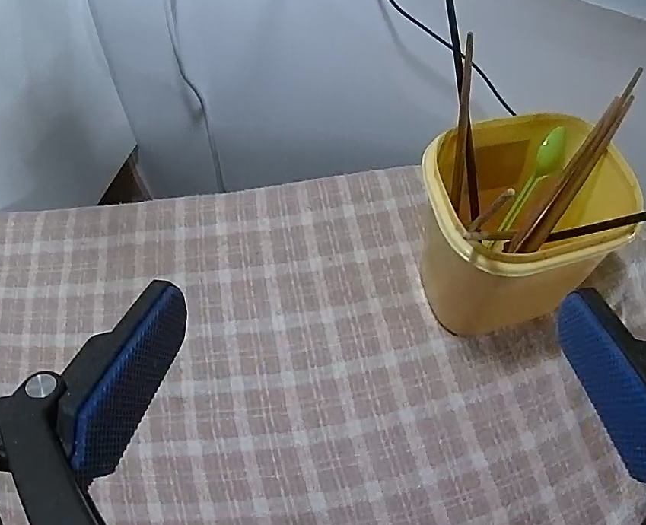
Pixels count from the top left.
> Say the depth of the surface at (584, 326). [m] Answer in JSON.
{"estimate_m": 0.094}
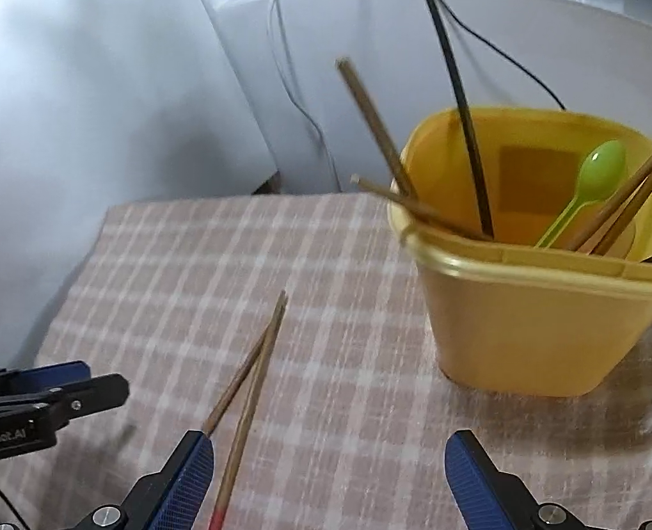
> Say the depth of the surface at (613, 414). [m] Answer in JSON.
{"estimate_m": 0.186}
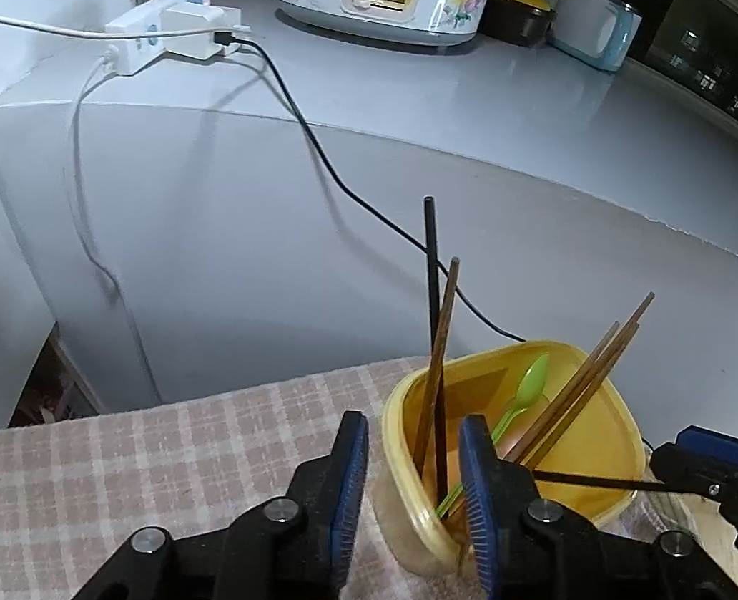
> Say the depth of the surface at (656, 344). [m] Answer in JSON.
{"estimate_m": 0.408}
